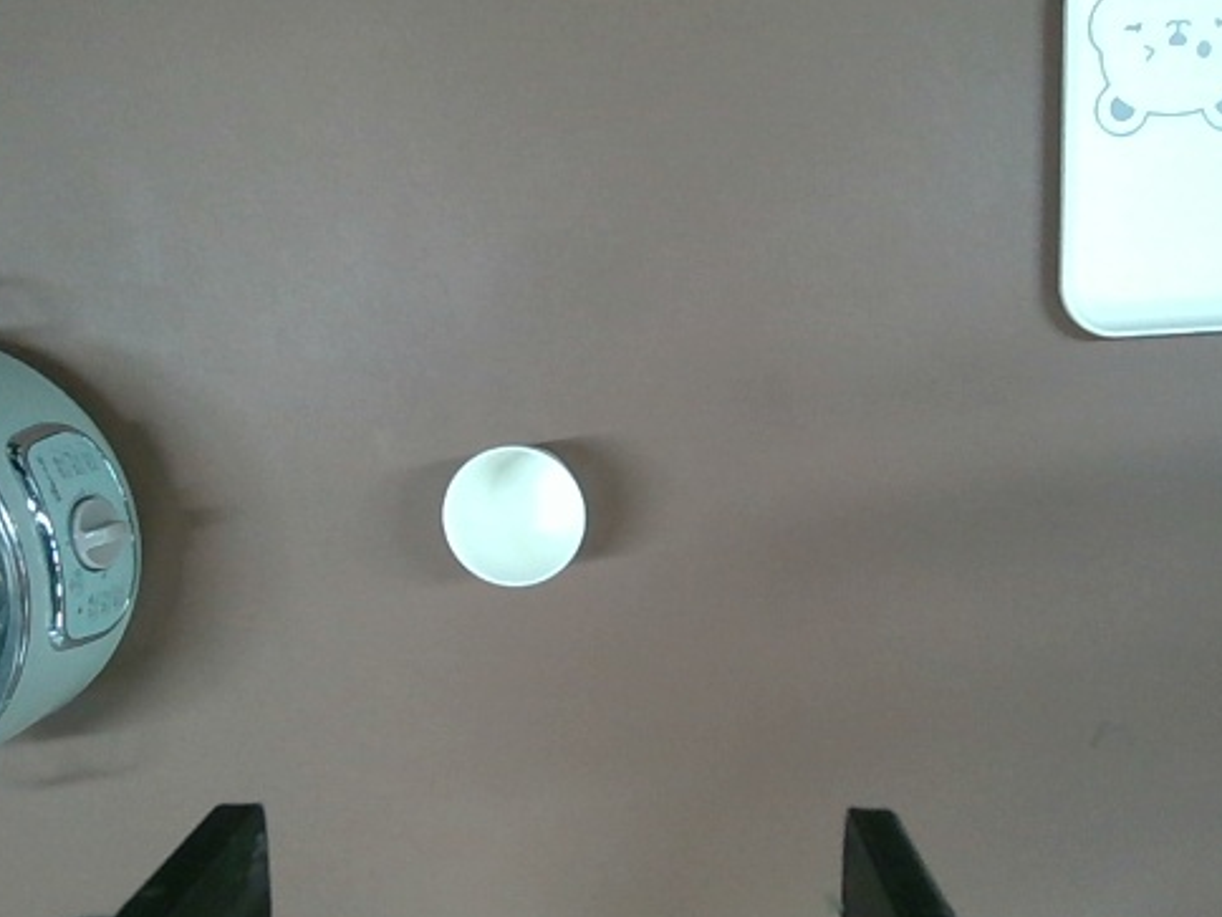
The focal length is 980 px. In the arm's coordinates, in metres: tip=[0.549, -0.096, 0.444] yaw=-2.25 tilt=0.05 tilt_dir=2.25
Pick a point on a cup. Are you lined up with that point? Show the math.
Cup: pixel (516, 506)
Spot straight below the gripper: (607, 494)
Offset right in the picture ≈ -0.055 m
Offset up in the picture ≈ -0.003 m
Picture right, in the arm's axes = (cos(yaw), sin(yaw)) = (cos(-2.25), sin(-2.25)) = (-0.628, -0.778)
Picture up, in the arm's axes = (-sin(yaw), cos(yaw)) = (0.778, -0.628)
Move = offset right * picture right + offset up * picture up = -0.055 * (-0.628, -0.778) + (-0.003) * (0.778, -0.628) = (0.032, 0.045) m
Goal = tip + move = (0.549, -0.096) + (0.032, 0.045) = (0.581, -0.051) m
Distance to move = sqrt(0.032^2 + 0.045^2) = 0.055 m
Lined up (within 0.02 m)? 0.055 >= 0.02, so no
